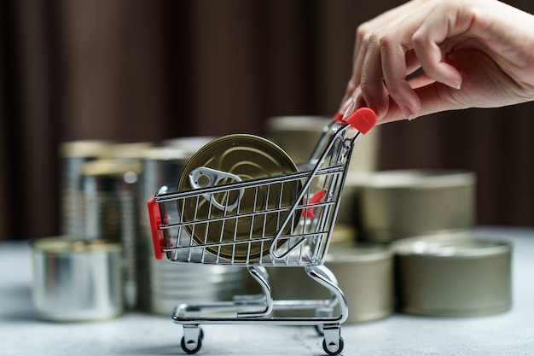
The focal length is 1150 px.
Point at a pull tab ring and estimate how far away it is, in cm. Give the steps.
Pixel: (212, 182)
Edge pixels: (193, 170), (239, 201)
Size in the image = sqrt((239 - 193)**2 + (201 - 170)**2) = 55 px
Physical size ~ 3.6 cm
Depth = focal length * physical size / size in the image = 1150 * 3.6 / 55 = 75.3 cm
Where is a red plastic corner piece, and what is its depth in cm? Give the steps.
Pixel: (156, 228)
Edge pixels: (152, 195), (159, 259)
Size in the image = sqrt((159 - 152)**2 + (259 - 195)**2) = 64 px
Physical size ~ 4.2 cm
Depth = focal length * physical size / size in the image = 1150 * 4.2 / 64 = 75.5 cm
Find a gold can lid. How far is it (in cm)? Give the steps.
Pixel: (246, 169)
Edge pixels: (224, 257), (254, 135)
Size in the image = sqrt((254 - 224)**2 + (257 - 135)**2) = 126 px
Physical size ~ 8.2 cm
Depth = focal length * physical size / size in the image = 1150 * 8.2 / 126 = 74.8 cm
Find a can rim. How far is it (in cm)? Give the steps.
Pixel: (454, 248)
Edge pixels: (396, 249), (511, 248)
Size in the image = sqrt((511 - 396)**2 + (249 - 248)**2) = 115 px
Physical size ~ 9.1 cm
Depth = focal length * physical size / size in the image = 1150 * 9.1 / 115 = 91.0 cm
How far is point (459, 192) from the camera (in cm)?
95.7
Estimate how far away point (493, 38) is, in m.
0.719
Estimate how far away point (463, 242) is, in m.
0.944
